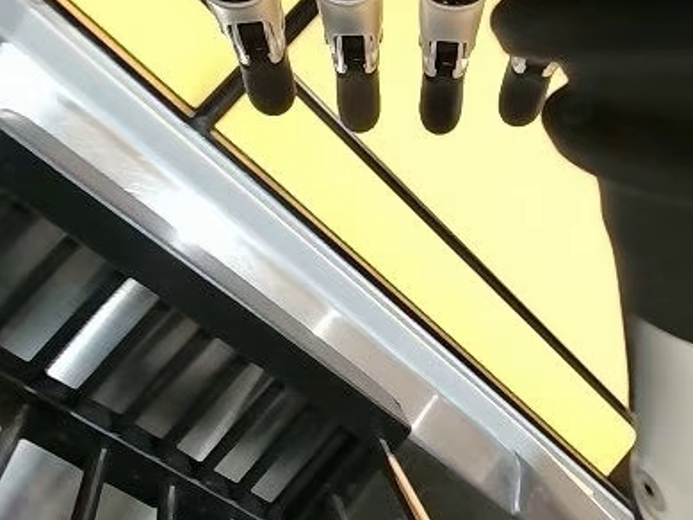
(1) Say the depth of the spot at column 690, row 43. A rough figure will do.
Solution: 5 cm
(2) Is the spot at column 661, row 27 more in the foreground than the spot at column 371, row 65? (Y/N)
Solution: Y
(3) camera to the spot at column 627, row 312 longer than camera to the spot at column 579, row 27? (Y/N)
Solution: Y
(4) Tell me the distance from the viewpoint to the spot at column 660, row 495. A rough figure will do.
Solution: 9 cm
